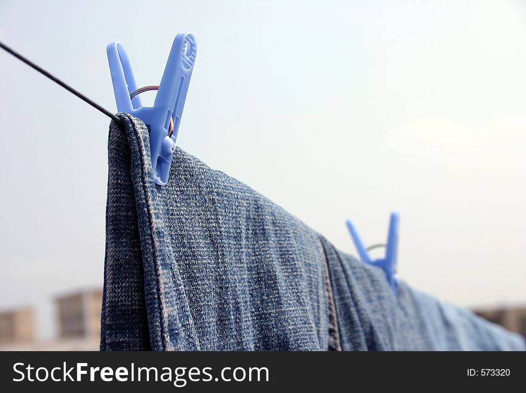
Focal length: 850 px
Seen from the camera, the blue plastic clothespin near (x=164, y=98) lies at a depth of 41.5 cm.
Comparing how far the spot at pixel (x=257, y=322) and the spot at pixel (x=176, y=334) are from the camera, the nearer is the spot at pixel (x=176, y=334).
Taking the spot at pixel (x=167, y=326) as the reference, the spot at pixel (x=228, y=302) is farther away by 6.7 cm.
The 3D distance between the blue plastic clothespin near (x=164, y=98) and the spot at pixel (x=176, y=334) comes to 11.4 cm.
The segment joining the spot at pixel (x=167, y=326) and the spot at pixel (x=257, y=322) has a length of 11.6 cm.
